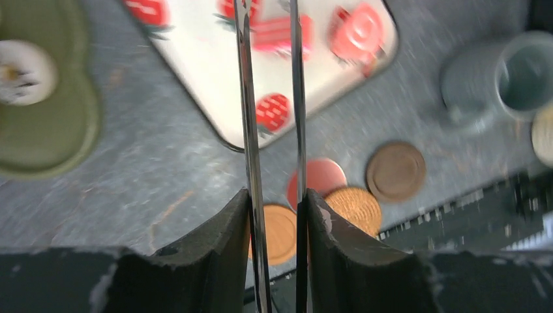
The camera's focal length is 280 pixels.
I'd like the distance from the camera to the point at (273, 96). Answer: Depth: 361 mm.
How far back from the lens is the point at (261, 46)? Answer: The camera is 339 mm from the point at (261, 46).
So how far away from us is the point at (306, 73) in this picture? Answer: The camera is 360 mm from the point at (306, 73).
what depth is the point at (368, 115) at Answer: Around 385 mm.
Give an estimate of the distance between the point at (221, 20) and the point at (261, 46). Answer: That's roughly 57 mm.
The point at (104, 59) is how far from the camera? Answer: It's roughly 333 mm from the lens.
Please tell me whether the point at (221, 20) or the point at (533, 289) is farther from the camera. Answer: The point at (221, 20) is farther.
